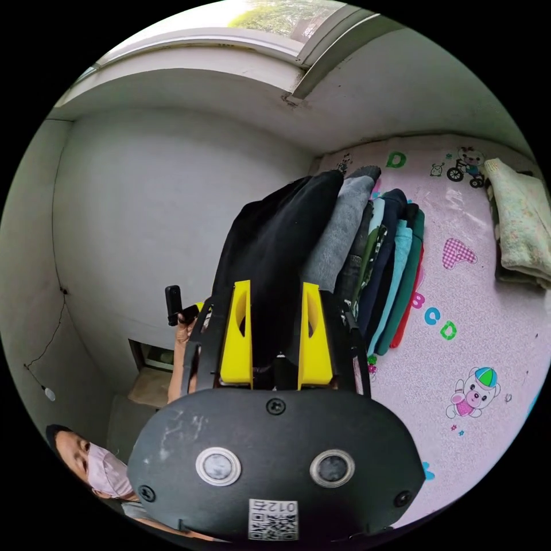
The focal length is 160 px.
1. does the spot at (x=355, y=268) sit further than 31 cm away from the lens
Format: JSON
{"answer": false}
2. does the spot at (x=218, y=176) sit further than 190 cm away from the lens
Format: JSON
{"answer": false}
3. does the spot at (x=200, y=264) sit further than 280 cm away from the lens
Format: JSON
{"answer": false}
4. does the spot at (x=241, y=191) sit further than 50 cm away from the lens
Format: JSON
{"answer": true}
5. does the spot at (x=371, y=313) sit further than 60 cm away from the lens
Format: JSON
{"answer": false}
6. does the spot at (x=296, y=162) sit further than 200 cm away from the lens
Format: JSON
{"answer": false}
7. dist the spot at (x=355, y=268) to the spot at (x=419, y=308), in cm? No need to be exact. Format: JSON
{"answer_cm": 29}
